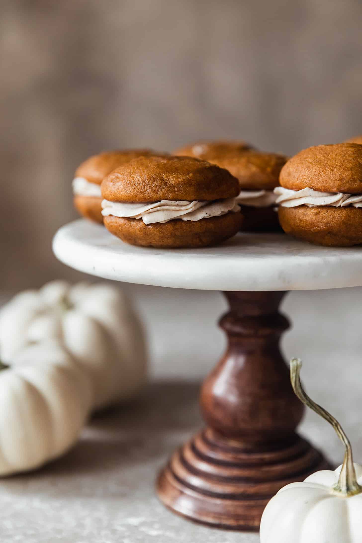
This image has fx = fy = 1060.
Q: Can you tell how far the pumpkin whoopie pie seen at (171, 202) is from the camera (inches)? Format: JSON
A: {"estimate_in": 20.1}
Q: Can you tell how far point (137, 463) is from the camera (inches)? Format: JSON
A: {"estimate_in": 26.2}
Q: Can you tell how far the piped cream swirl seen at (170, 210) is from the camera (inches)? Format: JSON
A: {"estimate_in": 20.2}
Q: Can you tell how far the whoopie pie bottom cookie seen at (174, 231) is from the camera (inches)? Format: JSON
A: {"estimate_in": 20.2}
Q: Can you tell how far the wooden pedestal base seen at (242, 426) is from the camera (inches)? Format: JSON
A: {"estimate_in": 23.4}
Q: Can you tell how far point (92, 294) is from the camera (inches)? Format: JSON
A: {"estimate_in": 30.8}
